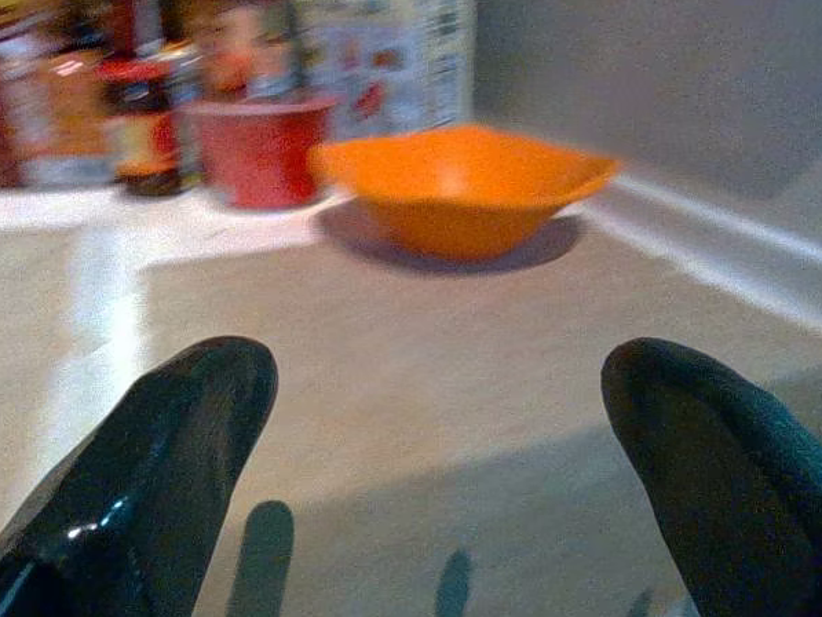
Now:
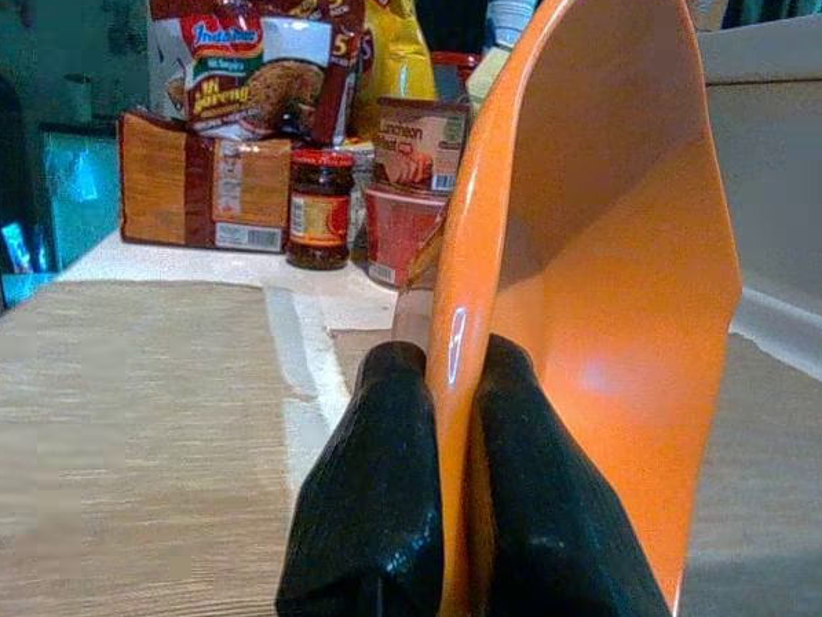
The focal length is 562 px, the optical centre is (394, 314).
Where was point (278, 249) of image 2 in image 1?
[109, 180]
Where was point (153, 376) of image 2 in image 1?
out of view
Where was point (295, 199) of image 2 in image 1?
[110, 121]
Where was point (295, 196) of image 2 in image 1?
[109, 118]
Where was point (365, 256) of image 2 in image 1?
[207, 177]
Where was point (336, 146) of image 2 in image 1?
[151, 54]
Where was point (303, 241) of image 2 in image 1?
[128, 170]
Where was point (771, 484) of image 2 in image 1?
[554, 379]
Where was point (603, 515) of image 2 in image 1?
on the gripper
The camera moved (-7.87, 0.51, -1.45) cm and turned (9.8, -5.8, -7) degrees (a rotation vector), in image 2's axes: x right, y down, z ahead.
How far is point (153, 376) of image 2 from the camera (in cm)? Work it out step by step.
Same point in image 1: out of view, so can't triangulate
Depth by eye ~ 28.5 cm
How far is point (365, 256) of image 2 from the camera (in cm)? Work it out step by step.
Same point in image 1: (207, 177)
Lens distortion: small
Without the rotation = (207, 177) rotated by (-9.8, 5.8, 7) degrees = (284, 261)
Parallax in x = 284 - 365 = -81 px
Pixels from centre = 284 - 394 = -110 px
Depth = (focal length * move right - pixels from centre * move ahead) / parallax = (562 * (-7.87) - (-110) * (-1.45)) / (-81) = (-4422.94 - 159.5) / (-81) = -4582.44 / (-81) = 56.6 cm
